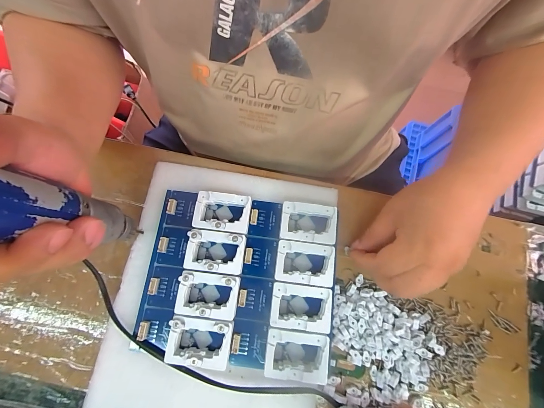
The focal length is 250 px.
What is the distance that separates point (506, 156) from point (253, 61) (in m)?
0.243

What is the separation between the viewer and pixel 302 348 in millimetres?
242

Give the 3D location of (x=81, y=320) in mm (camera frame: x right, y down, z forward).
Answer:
(-197, 120, 256)

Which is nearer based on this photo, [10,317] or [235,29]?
[235,29]

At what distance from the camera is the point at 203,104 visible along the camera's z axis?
27.8 cm

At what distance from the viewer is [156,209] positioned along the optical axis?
27.4 centimetres

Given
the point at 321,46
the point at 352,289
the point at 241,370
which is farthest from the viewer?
the point at 352,289

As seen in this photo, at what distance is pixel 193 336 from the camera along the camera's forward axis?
0.796 ft

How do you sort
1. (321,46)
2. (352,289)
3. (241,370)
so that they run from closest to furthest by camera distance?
(321,46) < (241,370) < (352,289)

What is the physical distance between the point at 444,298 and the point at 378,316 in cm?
8.0

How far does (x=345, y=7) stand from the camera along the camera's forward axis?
0.581 ft

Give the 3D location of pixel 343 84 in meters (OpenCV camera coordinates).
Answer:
(0.064, -0.108, 0.226)

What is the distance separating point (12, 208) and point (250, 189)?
0.201 m

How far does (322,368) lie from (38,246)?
0.751 feet

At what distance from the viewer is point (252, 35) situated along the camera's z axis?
21.5 centimetres

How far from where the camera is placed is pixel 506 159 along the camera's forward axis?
0.733 ft

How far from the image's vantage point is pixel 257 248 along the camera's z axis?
0.263 m

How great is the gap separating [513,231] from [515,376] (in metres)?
0.146

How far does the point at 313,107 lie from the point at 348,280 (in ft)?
0.609

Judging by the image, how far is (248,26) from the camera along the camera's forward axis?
208 millimetres

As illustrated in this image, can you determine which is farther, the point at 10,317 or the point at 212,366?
the point at 10,317

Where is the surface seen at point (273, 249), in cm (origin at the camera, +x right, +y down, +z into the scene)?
(0.1, 4.8, 26.5)
